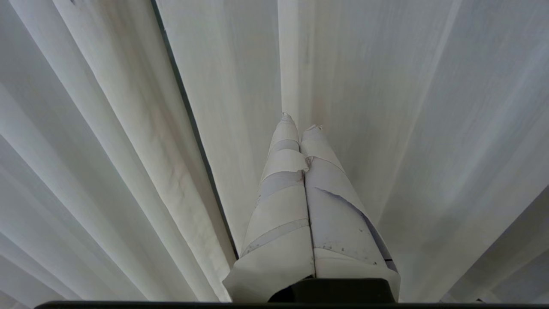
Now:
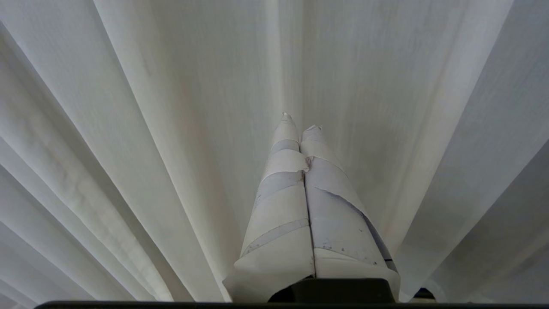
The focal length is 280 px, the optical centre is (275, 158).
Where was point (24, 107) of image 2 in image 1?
[151, 103]
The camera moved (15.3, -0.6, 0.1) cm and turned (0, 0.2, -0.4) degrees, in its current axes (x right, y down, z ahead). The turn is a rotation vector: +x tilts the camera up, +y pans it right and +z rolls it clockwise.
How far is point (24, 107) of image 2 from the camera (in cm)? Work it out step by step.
In image 1: (151, 103)
Lens distortion: small
Without the rotation = (151, 103) rotated by (0, -0.2, 0.4) degrees = (150, 102)
Parallax in x = 150 - 24 = 126 px
Pixels from centre = 150 - 275 = -125 px
Depth = (focal length · move right - pixels from centre · move ahead) / parallax = (280 · 15.3 - (-125) · 0.1) / 126 = (4284 - (-12.5)) / 126 = 4296.5 / 126 = 34.1 cm
